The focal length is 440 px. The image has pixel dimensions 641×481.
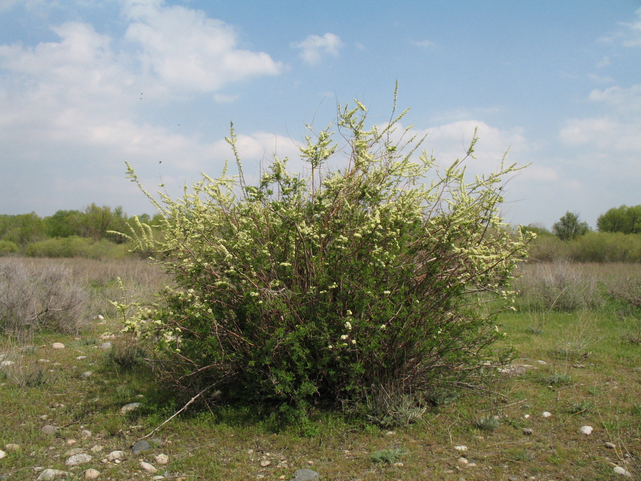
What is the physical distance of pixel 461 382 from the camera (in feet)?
14.2

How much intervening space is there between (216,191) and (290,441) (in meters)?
2.25

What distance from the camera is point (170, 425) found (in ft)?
13.0

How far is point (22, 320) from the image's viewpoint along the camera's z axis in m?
7.41

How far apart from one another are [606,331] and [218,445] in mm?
6962

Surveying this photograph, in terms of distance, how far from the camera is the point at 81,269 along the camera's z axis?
51.3 feet

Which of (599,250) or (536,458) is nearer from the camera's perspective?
(536,458)

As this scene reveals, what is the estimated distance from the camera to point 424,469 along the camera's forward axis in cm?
318

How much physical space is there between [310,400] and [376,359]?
775 mm

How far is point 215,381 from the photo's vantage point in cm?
432

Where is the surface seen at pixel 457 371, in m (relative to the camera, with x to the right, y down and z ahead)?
(1.34, 1.28, 4.32)

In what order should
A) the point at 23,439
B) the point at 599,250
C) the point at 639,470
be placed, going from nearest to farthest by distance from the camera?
the point at 639,470 < the point at 23,439 < the point at 599,250

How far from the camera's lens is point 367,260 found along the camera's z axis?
3830 mm

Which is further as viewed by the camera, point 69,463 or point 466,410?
point 466,410

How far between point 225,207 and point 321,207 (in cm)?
91

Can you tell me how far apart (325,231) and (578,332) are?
17.5ft

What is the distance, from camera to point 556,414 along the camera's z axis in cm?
404

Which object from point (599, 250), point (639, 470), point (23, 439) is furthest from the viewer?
point (599, 250)

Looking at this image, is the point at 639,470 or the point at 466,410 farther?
the point at 466,410

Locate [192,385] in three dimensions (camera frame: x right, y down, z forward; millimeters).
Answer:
(-1250, 1412, 4293)

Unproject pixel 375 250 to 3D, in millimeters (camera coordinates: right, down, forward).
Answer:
(449, 81, 3617)

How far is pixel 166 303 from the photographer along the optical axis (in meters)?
4.84

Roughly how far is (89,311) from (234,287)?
6146mm
